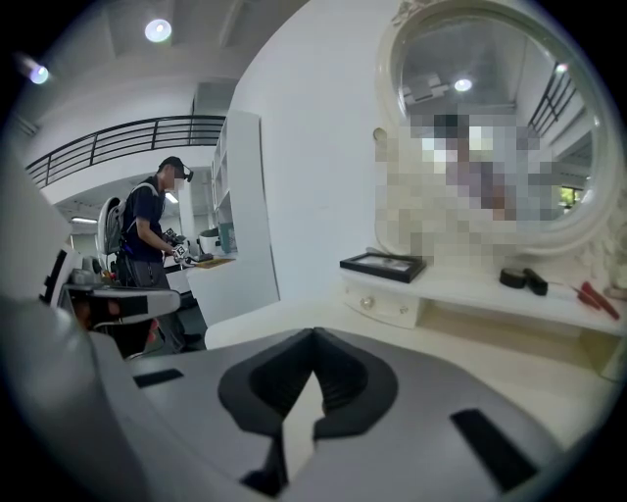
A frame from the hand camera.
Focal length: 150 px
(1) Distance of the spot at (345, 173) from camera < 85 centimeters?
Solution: Yes.
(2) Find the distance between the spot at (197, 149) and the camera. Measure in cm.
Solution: 214.6 centimeters.
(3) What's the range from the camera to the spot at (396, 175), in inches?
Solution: 11.1 inches.
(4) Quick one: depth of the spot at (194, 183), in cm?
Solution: 224.9 centimeters.
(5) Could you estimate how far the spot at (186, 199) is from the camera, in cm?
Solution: 221.0 centimeters.
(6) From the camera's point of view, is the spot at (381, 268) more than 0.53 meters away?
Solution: No.
